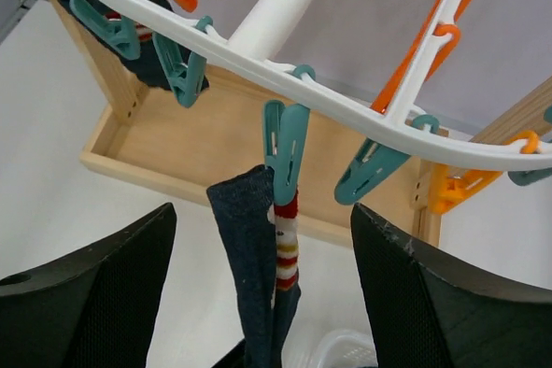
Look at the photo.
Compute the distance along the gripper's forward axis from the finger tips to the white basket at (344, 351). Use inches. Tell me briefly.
Looks like 1.2 inches.
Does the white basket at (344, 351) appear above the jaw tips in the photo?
No.
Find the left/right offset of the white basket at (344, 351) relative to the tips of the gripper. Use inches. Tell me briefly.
From here, 3.8 inches right.
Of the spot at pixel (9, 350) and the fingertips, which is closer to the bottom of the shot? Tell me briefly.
The spot at pixel (9, 350) is nearer the bottom of the shot than the fingertips.
